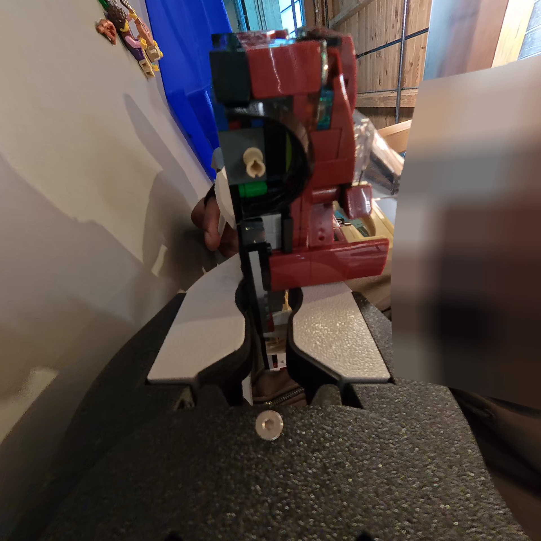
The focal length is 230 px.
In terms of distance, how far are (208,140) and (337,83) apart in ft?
1.131

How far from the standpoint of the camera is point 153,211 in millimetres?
169

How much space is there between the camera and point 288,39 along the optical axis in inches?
2.61

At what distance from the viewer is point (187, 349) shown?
0.071m

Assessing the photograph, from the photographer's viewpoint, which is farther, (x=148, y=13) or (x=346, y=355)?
(x=148, y=13)

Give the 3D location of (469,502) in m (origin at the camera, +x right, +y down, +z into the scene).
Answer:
(0.035, 0.041, 0.040)

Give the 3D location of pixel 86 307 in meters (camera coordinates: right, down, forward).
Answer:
(-0.073, 0.015, 0.090)

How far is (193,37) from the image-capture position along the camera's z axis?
29.2cm

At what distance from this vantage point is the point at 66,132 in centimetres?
10.5

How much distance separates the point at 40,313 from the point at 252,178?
81 mm

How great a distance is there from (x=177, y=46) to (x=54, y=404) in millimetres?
406

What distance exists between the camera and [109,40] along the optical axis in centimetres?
17.6

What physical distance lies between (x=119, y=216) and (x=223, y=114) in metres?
0.097

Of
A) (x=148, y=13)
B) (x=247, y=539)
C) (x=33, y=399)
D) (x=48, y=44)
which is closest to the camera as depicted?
(x=247, y=539)

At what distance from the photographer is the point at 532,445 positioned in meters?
0.196

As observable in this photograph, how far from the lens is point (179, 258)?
192mm

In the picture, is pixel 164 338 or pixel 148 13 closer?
pixel 164 338

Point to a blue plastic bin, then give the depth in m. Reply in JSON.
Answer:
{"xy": [187, 58], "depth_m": 0.288}
